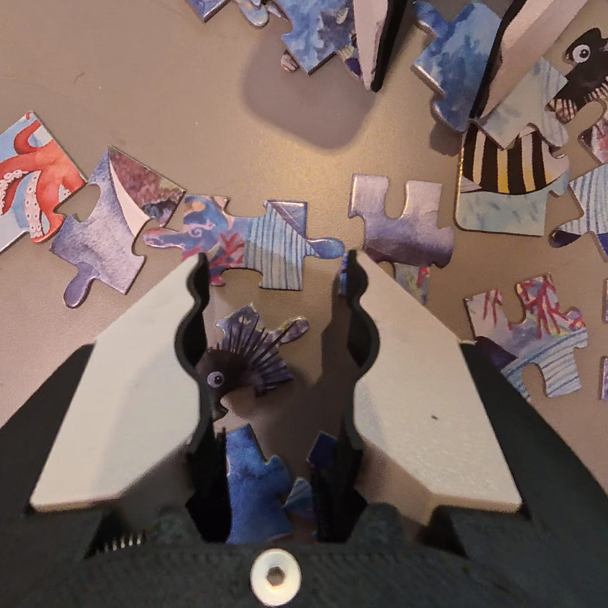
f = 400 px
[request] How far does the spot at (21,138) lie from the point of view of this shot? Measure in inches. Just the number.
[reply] 5.7
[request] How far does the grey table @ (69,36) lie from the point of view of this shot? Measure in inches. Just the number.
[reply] 5.7
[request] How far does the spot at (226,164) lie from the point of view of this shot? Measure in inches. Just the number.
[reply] 6.0
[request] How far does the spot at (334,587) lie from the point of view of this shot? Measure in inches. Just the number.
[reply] 1.9
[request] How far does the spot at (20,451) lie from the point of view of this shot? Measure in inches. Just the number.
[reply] 2.6
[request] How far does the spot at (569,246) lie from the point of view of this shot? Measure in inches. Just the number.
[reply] 6.4
